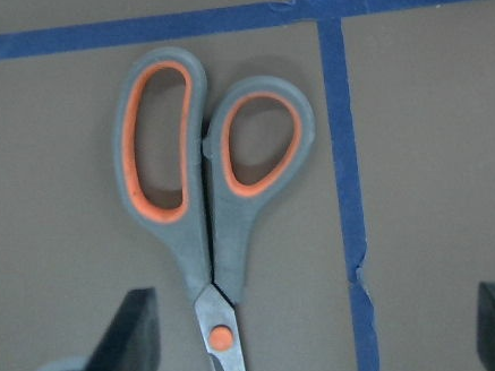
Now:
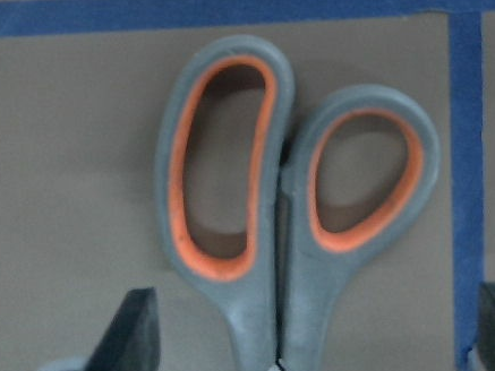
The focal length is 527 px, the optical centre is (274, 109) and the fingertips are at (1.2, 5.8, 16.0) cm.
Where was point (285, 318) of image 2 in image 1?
[214, 247]
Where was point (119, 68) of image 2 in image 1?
[82, 76]
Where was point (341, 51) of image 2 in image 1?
[239, 53]
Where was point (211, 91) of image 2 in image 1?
[149, 88]
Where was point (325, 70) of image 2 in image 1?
[229, 68]
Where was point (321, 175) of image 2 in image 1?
[233, 143]
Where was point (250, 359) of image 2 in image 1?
[191, 279]
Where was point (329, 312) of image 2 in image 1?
[245, 241]
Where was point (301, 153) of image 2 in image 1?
[214, 128]
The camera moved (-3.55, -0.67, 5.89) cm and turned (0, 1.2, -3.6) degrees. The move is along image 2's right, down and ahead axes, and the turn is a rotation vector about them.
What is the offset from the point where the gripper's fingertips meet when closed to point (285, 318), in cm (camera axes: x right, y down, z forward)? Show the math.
Match in image 1: (214, 247)
Lens distortion: small
Corrected for the turn = (214, 247) rotated by (0, -1.2, 3.6) degrees = (194, 243)
Disparity in x = 194 − 285 = -91 px
Pixels from centre = 194 − 274 = -80 px
Depth = (focal length × move right − pixels from centre × move ahead) ÷ disparity = (527 × (-3.55) − (-80) × 5.89) ÷ (-91) = (-1870.85 − (-471.2)) ÷ (-91) = -1399.65 ÷ (-91) = 15.4 cm
Right of the camera = (x − centre x) × depth ÷ focal length = (285 − 274) × 15.4 ÷ 527 = 0.3 cm
Down from the camera = (y − centre y) × depth ÷ focal length = (318 − 109) × 15.4 ÷ 527 = 6.1 cm
Offset = (right, down, depth) − fingertips = (0.3, 6.1, 15.4) − (1.2, 5.8, 16.0) = (-0.9, 0.3, -0.6) cm
Between the fingers? yes
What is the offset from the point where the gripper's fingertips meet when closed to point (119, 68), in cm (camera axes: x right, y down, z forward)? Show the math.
Match in image 1: (82, 76)
Lens distortion: small
Corrected for the turn = (82, 76) rotated by (0, -1.2, 3.6) degrees = (72, 63)
Disparity in x = 72 − 119 = -47 px
Pixels from centre = 72 − 274 = -202 px
Depth = (focal length × move right − pixels from centre × move ahead) ÷ disparity = (527 × (-3.55) − (-202) × 5.89) ÷ (-47) = (-1870.85 − (-1189.78)) ÷ (-47) = -681.07 ÷ (-47) = 14.5 cm
Right of the camera = (x − centre x) × depth ÷ focal length = (119 − 274) × 14.5 ÷ 527 = -4.3 cm
Down from the camera = (y − centre y) × depth ÷ focal length = (68 − 109) × 14.5 ÷ 527 = -1.1 cm
Offset = (right, down, depth) − fingertips = (-4.3, -1.1, 14.5) − (1.2, 5.8, 16.0) = (-5.5, -6.9, -1.5) cm
Between the fingers? no
